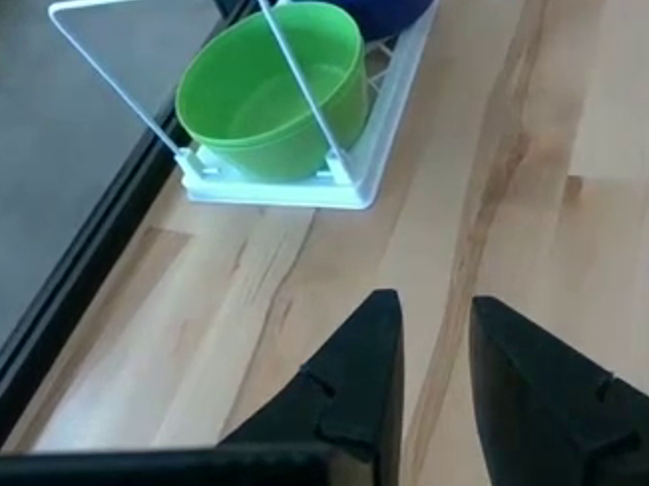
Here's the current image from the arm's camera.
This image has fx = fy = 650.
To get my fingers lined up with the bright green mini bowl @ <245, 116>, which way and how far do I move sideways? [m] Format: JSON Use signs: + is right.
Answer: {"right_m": -0.103}
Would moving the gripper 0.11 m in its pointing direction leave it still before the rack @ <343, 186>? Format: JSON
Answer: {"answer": true}
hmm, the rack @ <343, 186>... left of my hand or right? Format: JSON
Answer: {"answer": "left"}
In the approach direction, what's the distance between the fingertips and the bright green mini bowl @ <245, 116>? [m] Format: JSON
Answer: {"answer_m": 0.333}
